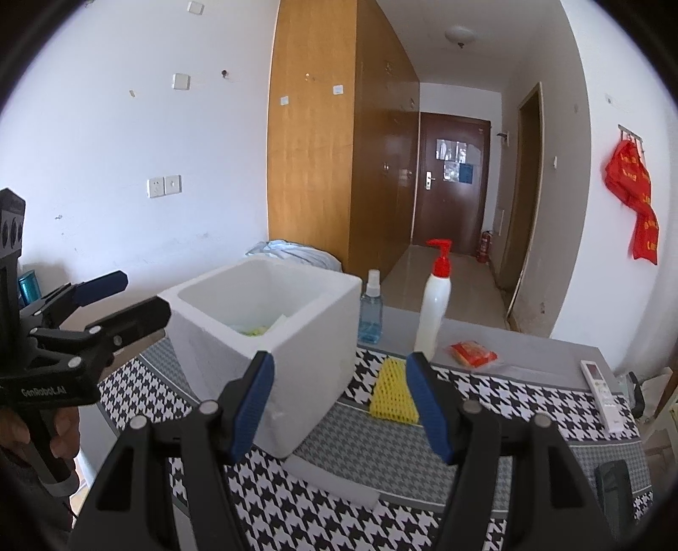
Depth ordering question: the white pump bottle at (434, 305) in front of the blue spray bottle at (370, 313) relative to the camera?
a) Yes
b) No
a) Yes
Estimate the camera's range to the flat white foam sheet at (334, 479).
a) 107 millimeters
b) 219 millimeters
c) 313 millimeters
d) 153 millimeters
b) 219 millimeters
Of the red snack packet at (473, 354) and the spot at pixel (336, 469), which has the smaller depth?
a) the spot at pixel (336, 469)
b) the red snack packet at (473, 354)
a) the spot at pixel (336, 469)
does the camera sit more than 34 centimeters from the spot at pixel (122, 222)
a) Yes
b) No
a) Yes
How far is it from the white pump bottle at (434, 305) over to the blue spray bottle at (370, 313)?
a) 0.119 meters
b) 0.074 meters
a) 0.119 meters
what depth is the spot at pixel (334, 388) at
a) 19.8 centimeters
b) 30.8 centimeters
b) 30.8 centimeters
